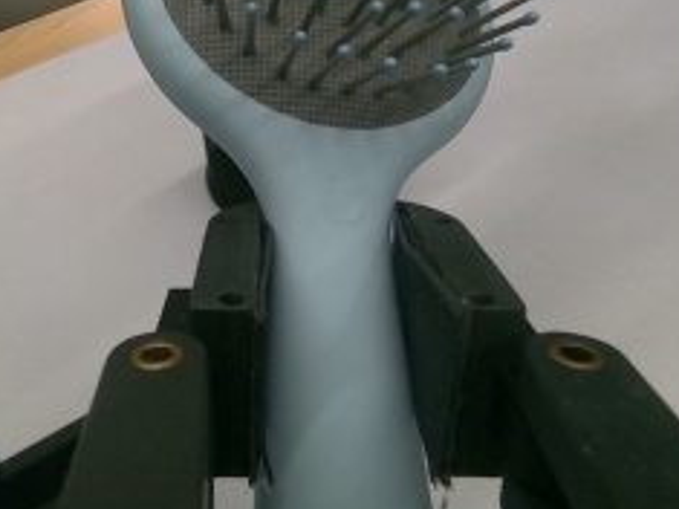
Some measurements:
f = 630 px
proximity winner the surface at column 481, row 308 vs the surface at column 570, row 293 = surface at column 481, row 308
the surface at column 377, row 325 to the surface at column 47, row 44 straight line (cm) = 42.2
farther object (the surface at column 434, row 342 | the surface at column 47, row 44) = surface at column 47, row 44
